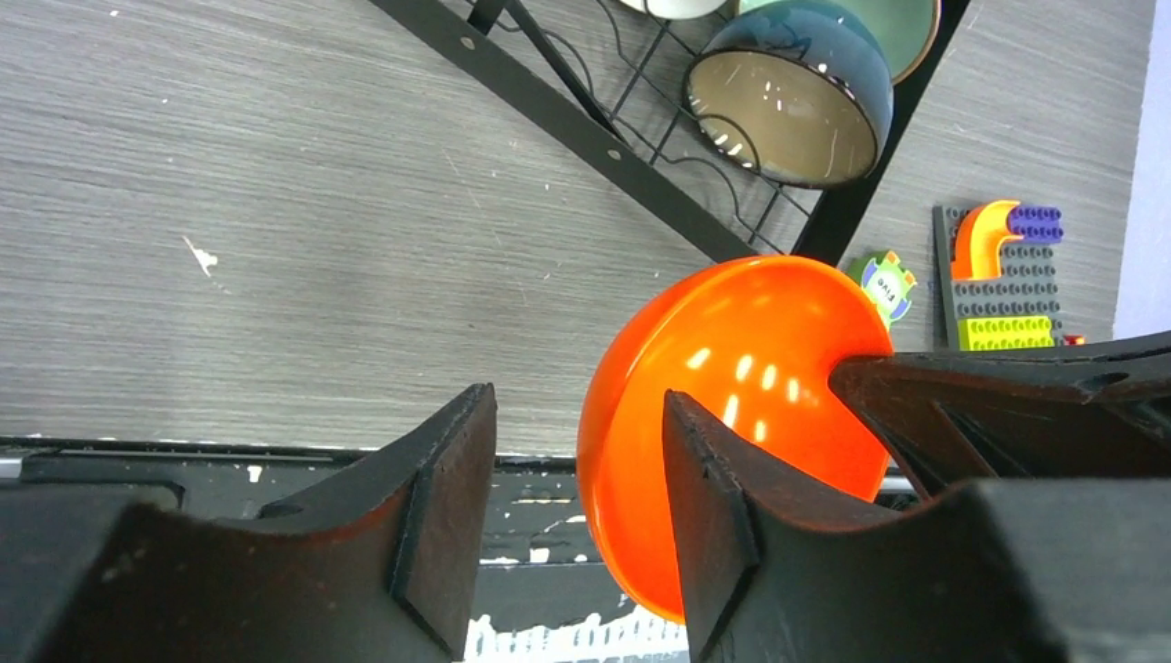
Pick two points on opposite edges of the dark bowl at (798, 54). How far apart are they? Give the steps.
Actual span ≈ 11.9 cm
Edge pixels: (685, 93), (892, 93)
Span in pixels = 892 − 685 = 207 px
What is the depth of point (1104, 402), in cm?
13.2
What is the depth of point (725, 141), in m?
0.406
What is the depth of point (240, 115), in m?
0.319
